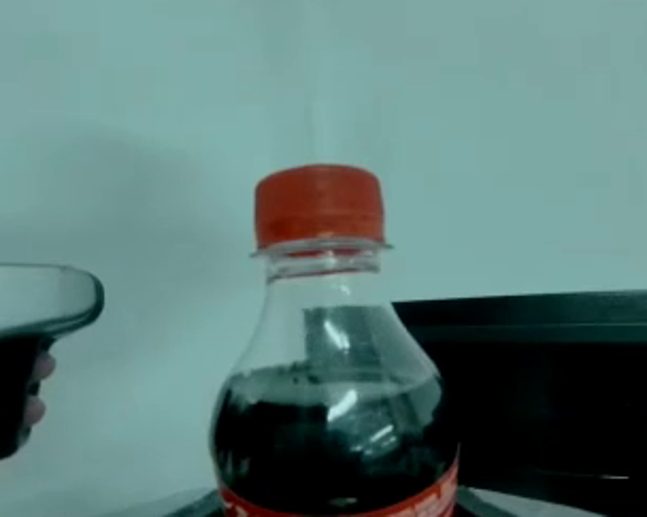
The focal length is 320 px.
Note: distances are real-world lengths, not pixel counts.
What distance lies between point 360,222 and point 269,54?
37.90 inches

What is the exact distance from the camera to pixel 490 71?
0.545 metres

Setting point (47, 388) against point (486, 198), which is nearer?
point (47, 388)

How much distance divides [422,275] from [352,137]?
337 millimetres

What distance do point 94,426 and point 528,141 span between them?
2.678ft

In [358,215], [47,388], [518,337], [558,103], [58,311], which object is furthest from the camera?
[558,103]

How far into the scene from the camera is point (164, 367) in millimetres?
480

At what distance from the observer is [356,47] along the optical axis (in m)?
0.723

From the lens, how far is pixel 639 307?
164 mm

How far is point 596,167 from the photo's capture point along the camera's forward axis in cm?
42.8

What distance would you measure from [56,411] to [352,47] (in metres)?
0.903

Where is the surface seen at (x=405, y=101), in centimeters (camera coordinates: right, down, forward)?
(16.0, -32.4, 63.8)

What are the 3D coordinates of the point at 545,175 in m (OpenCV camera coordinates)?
(0.360, -0.153, 0.475)

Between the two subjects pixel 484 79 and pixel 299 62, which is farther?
pixel 299 62

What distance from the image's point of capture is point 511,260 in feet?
1.617

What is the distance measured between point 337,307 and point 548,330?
21.4cm

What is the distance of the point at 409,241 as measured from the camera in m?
0.599

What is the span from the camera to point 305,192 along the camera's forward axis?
0.071 m

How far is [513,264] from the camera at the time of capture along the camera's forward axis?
0.490 metres

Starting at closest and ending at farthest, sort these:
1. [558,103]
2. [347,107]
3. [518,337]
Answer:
[518,337] → [558,103] → [347,107]

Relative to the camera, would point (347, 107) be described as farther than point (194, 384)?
Yes

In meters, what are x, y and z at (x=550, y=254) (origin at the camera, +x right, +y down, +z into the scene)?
(0.362, -0.022, 0.458)

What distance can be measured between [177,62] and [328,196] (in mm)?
747
